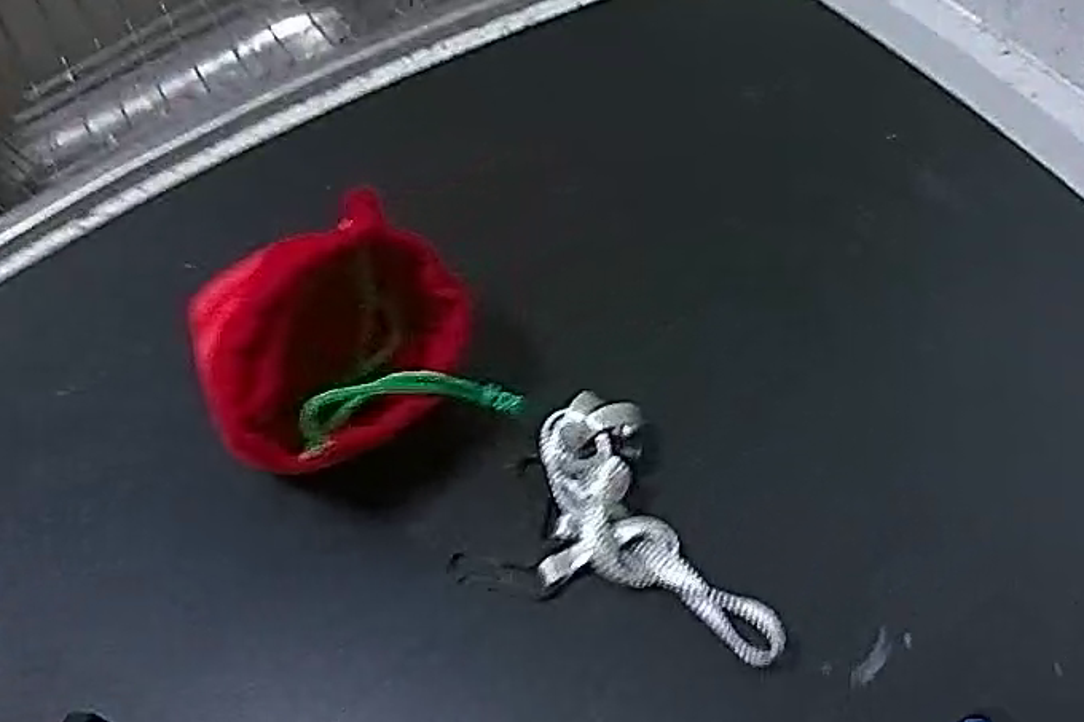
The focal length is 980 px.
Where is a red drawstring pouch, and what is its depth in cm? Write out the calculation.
Location: (327, 349)
Endpoints: (207, 410), (452, 270)
Size in the image = √((452 - 207)² + (410 - 270)²) = 282 px
True size ≈ 6.5 cm
Distance = focal length × true size / size in the image = 980 × 6.5 / 282 = 22.6 cm
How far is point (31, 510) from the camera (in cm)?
24.7
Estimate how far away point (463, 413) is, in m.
0.250
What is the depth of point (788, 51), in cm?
32.2
